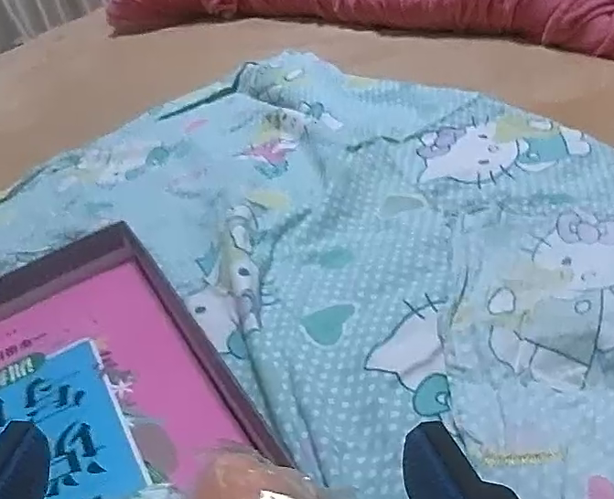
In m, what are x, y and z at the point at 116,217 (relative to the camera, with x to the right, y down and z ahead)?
(-0.153, -0.026, 0.439)

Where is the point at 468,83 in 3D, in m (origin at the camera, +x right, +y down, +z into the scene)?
(0.155, -0.156, 0.505)

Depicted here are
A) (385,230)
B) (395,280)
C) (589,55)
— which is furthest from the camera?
(589,55)

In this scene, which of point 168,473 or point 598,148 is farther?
point 598,148

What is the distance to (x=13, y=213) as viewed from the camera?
49.8 centimetres

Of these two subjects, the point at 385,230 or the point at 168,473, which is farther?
the point at 385,230

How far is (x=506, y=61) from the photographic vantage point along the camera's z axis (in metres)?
0.530

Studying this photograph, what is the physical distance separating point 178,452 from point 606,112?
399 millimetres

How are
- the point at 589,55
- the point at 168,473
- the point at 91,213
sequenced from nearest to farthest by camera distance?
the point at 168,473 → the point at 91,213 → the point at 589,55

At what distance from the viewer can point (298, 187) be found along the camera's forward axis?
0.403 meters

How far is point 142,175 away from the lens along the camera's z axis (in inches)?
19.28

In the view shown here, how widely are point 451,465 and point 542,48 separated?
0.563 m

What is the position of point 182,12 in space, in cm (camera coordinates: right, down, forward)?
(-22.7, -45.9, 100.1)

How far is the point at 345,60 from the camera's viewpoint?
2.065ft

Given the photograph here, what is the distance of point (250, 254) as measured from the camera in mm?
320

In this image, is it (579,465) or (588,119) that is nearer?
(579,465)

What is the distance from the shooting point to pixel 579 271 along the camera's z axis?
26.9cm

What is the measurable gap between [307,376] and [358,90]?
325 mm

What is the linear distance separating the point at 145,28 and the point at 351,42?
0.567m

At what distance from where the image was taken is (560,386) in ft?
0.722

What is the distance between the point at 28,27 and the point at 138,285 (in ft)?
8.837

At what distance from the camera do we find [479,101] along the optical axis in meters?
0.427

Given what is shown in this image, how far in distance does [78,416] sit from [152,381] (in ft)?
0.142
